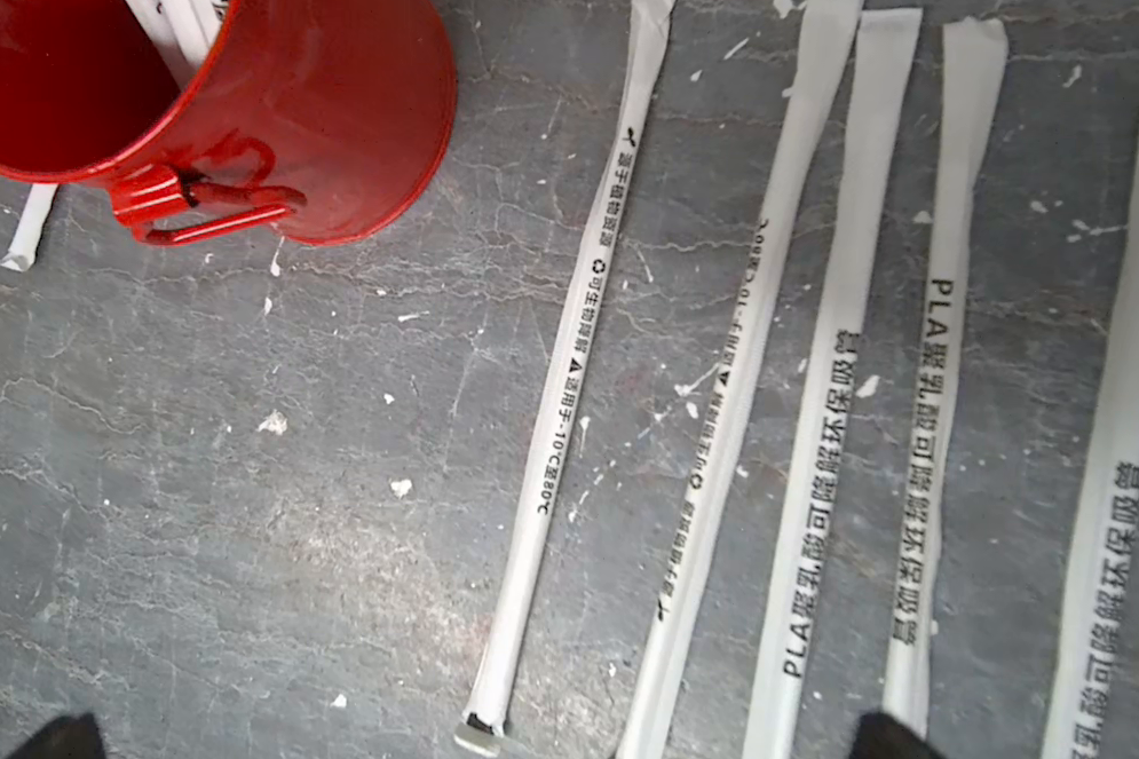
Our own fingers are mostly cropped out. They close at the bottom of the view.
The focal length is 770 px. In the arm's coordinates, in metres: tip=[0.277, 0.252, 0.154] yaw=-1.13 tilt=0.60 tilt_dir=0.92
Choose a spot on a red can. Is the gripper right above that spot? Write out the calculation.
Red can: pixel (301, 137)
Spot straight below the gripper: (634, 526)
Offset right in the picture ≈ -0.067 m
Offset up in the picture ≈ 0.095 m
Picture right, in the arm's axes = (cos(yaw), sin(yaw)) = (cos(-1.13), sin(-1.13)) = (0.427, -0.904)
Picture up, in the arm's axes = (-sin(yaw), cos(yaw)) = (0.904, 0.427)
Move = offset right * picture right + offset up * picture up = -0.067 * (0.427, -0.904) + 0.095 * (0.904, 0.427) = (0.057, 0.101) m
Goal = tip + move = (0.277, 0.252) + (0.057, 0.101) = (0.334, 0.353) m
Length of the move = sqrt(0.057^2 + 0.101^2) = 0.116 m
Lined up (within 0.02 m)? 0.116 >= 0.02, so no
